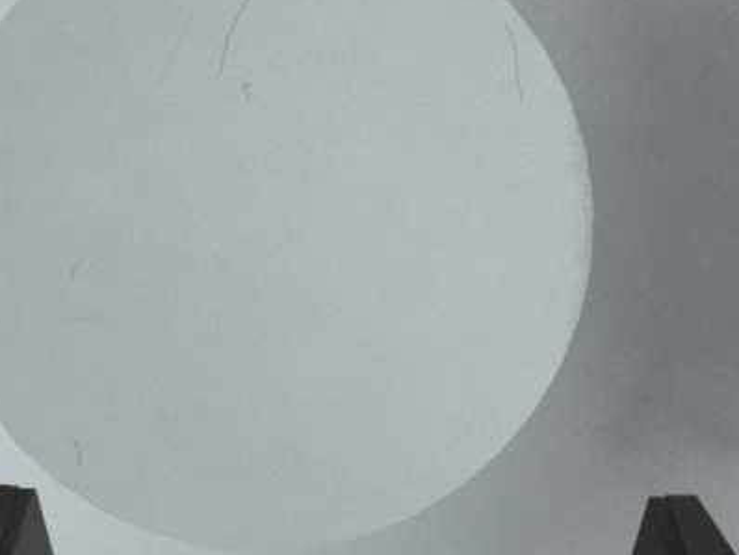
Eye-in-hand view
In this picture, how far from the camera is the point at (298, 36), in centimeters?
17 centimeters
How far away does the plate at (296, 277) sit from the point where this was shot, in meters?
0.18 meters
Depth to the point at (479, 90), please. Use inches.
7 inches
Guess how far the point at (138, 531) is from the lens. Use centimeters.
18 centimeters
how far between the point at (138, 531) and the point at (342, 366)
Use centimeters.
5 centimeters
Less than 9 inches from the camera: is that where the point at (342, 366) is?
yes
